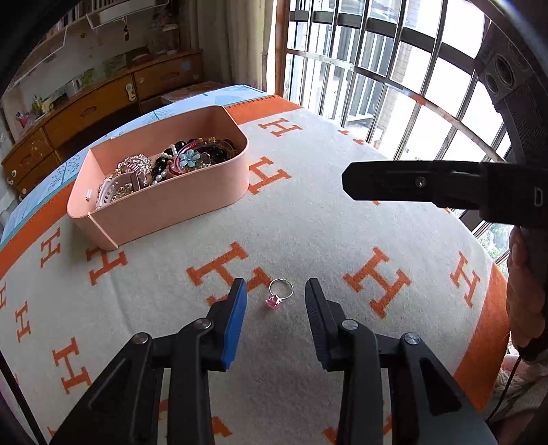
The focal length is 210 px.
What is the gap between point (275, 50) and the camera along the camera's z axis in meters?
0.62

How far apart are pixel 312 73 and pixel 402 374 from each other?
897mm

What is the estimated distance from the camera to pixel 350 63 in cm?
47.8

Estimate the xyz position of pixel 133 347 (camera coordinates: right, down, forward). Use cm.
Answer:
(-5.2, 4.4, 5.7)

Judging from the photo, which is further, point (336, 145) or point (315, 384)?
point (336, 145)

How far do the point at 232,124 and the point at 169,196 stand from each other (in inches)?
3.87

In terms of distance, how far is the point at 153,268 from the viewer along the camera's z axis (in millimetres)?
144

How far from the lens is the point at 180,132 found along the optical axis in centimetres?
21.9

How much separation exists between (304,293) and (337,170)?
5.63 inches

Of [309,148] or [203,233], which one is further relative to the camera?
[309,148]

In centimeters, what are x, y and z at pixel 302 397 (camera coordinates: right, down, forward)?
(1.8, 10.2, 9.9)

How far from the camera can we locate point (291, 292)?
0.14 metres

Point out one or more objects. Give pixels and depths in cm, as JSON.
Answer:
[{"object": "pink stone", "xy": [274, 299], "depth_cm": 13.5}, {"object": "pink tray", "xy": [164, 202], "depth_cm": 14.5}]

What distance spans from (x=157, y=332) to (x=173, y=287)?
1.43 inches

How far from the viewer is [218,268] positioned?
0.485 feet

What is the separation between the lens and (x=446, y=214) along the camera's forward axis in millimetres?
191

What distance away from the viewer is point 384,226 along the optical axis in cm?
17.6
